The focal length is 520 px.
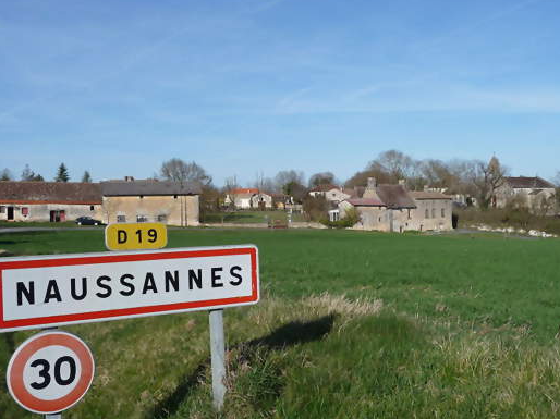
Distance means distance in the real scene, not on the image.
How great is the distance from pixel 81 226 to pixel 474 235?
170 ft

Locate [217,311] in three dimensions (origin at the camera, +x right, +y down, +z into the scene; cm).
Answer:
(-48, 79, 406)

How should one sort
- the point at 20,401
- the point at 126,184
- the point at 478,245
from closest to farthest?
1. the point at 20,401
2. the point at 478,245
3. the point at 126,184

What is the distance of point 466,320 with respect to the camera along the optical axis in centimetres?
1009

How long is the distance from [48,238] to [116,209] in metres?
31.2

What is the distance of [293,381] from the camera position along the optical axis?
4347 mm

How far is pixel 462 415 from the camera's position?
148 inches

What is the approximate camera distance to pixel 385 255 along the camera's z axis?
101ft

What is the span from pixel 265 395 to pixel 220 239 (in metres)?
41.6

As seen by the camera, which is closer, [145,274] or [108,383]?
[145,274]

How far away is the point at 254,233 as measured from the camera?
5935 cm

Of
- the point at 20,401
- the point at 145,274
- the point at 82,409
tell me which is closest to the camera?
the point at 20,401

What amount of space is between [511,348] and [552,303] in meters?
9.33

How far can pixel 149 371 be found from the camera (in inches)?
246

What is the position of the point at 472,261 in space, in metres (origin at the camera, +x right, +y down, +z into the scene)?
(9.76, 2.66, 26.22)

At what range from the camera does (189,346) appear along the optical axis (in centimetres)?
672

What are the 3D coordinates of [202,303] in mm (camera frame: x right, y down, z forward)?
(-573, 691, 3881)

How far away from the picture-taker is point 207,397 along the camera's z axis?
434 centimetres

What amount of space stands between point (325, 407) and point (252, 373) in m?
0.66

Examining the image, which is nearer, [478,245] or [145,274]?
[145,274]

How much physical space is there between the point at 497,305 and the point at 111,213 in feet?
231

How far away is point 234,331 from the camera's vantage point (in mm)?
6628
